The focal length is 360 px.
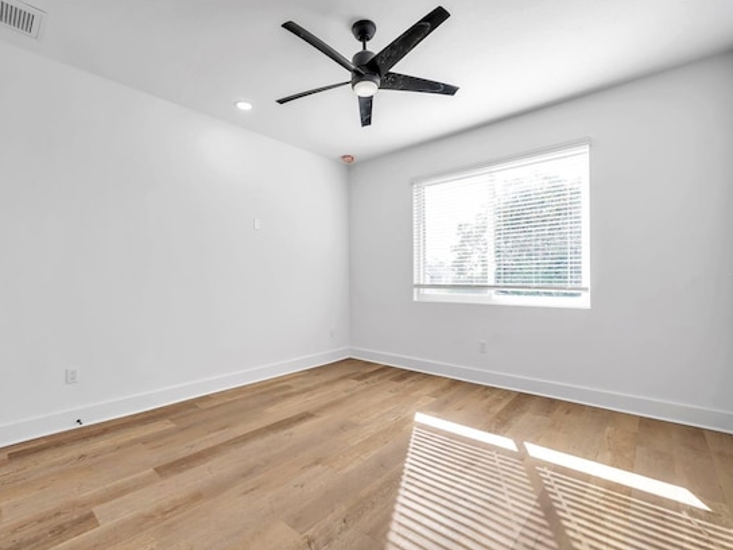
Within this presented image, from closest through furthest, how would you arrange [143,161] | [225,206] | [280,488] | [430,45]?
[280,488] < [430,45] < [143,161] < [225,206]

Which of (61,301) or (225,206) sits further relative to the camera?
(225,206)

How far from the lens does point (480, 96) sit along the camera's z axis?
3098mm

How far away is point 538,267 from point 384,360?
2093 mm

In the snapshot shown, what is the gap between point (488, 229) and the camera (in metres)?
3.73

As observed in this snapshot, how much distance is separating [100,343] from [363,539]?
2.42 metres

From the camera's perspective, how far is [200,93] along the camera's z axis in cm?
295

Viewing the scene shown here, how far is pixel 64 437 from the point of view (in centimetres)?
231

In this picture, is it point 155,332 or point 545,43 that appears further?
point 155,332

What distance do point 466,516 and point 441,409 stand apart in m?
1.33

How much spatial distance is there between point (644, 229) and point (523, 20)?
1800 mm

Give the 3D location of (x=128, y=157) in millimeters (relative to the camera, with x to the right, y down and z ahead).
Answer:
(-1943, -959, 2811)

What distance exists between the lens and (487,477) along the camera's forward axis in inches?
76.3

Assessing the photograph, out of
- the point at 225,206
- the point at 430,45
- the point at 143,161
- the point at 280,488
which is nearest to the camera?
the point at 280,488

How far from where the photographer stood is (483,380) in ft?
11.9

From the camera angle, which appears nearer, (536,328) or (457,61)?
(457,61)

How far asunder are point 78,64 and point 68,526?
2919mm

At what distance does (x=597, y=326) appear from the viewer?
120 inches

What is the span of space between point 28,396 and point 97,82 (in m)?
2.34

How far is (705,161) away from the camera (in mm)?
2655

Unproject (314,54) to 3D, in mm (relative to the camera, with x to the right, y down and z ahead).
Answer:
(-363, -1510, 2442)

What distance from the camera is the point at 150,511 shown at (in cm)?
158

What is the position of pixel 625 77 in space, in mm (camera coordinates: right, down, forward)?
(1990, -1520, 2868)
